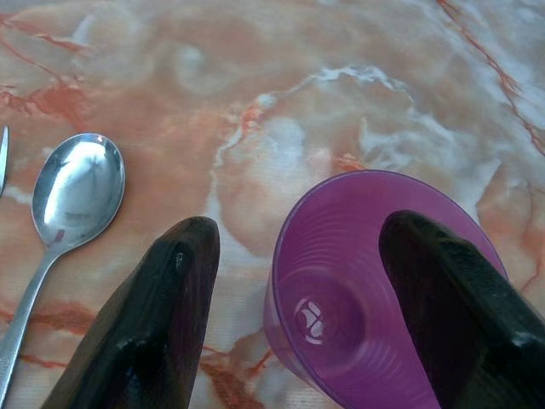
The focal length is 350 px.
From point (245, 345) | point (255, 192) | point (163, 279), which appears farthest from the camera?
point (255, 192)

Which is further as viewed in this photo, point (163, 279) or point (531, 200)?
point (531, 200)

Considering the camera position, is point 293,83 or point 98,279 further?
point 293,83

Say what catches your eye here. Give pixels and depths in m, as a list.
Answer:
- shiny silver spoon [76, 189]: 0.154 m

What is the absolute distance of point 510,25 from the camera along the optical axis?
344 millimetres

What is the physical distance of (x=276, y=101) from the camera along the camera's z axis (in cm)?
22.7

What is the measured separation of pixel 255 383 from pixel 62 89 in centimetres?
19.2

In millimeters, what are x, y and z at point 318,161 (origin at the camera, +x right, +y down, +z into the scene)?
(26, -27, 210)

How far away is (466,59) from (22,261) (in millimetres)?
352

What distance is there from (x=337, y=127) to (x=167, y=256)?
17.9 cm

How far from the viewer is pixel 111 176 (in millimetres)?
162

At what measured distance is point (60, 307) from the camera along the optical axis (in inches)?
5.67

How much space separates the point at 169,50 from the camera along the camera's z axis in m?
0.230

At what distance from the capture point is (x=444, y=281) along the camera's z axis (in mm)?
70

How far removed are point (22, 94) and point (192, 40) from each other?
0.360ft

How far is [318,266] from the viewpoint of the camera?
0.173 m

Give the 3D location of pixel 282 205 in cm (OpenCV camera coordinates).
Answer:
(0.4, 0.0, 18.9)

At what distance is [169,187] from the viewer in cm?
18.1
